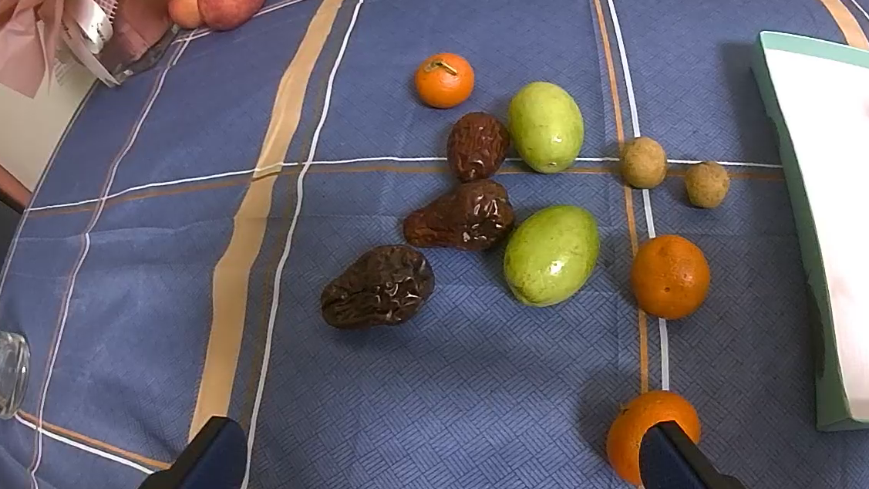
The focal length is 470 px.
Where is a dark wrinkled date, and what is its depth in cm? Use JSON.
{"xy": [385, 286], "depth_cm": 21.0}
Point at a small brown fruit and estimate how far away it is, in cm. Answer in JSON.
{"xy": [707, 182], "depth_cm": 19.7}
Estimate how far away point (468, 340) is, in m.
0.217
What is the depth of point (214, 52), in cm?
40.1
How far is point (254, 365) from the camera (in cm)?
24.1
